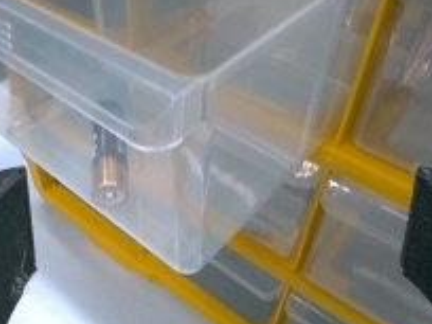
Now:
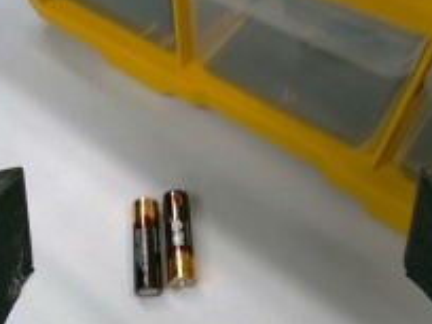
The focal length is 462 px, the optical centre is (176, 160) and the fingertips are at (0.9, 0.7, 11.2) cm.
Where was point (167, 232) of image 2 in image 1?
out of view
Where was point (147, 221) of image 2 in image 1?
out of view
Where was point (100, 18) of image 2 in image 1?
[86, 206]
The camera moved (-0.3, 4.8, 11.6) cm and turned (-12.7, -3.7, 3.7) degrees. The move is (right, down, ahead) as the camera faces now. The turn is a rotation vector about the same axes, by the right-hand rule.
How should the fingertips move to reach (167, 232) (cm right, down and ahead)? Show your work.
In image 1: out of view, so can't triangulate
Depth by eye ≈ 22.9 cm
Right of the camera = (x - centre x) * depth / focal length = (167 - 176) * 22.9 / 462 = -0.4 cm
Down from the camera = (y - centre y) * depth / focal length = (232 - 160) * 22.9 / 462 = 3.6 cm
From the fingertips = (right, down, depth) - fingertips = (-0.4, 3.6, 22.9) - (0.9, 0.7, 11.2) = (-1.3, 2.9, 11.7) cm
Between the fingers? no
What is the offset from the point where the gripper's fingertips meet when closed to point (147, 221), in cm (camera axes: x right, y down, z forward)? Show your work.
In image 1: out of view, so can't triangulate
Depth by eye ≈ 23.2 cm
Right of the camera = (x - centre x) * depth / focal length = (147 - 176) * 23.2 / 462 = -1.5 cm
Down from the camera = (y - centre y) * depth / focal length = (221 - 160) * 23.2 / 462 = 3.1 cm
From the fingertips = (right, down, depth) - fingertips = (-1.5, 3.1, 23.2) - (0.9, 0.7, 11.2) = (-2.4, 2.4, 12.0) cm
Between the fingers? no
